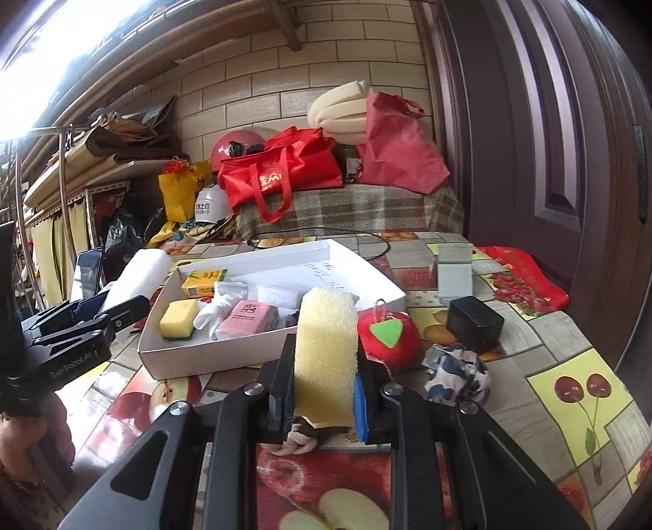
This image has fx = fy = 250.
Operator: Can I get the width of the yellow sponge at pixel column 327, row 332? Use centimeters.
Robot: 2.3 centimeters
